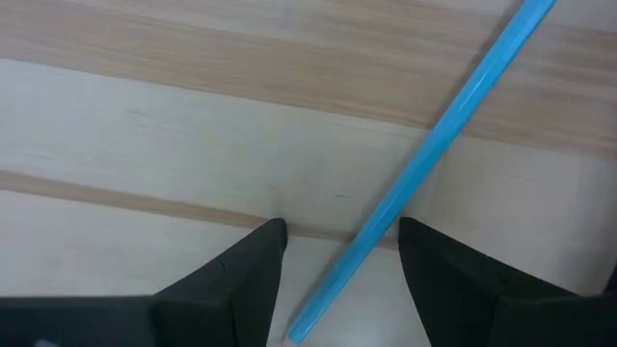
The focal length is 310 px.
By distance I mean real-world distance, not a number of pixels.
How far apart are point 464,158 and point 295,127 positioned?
2.05 inches

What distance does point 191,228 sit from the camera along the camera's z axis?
0.334ft

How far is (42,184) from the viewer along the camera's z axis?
0.329 feet

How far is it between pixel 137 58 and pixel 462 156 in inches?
3.95

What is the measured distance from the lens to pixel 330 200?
0.329ft

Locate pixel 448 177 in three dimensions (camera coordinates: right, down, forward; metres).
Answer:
(0.043, 0.001, 0.097)

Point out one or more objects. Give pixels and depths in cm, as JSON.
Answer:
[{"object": "pencil", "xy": [423, 165], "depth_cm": 9.4}]

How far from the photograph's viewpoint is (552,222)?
0.322ft

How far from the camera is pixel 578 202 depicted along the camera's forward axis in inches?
3.79

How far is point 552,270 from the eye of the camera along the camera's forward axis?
0.104m

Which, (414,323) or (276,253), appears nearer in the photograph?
(276,253)

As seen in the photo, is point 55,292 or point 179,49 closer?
point 179,49

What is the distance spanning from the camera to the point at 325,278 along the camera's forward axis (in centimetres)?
10.8

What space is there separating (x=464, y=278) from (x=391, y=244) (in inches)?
1.50

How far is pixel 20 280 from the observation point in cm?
10.9

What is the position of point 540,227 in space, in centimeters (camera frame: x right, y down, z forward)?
(7.4, 1.7, 9.9)
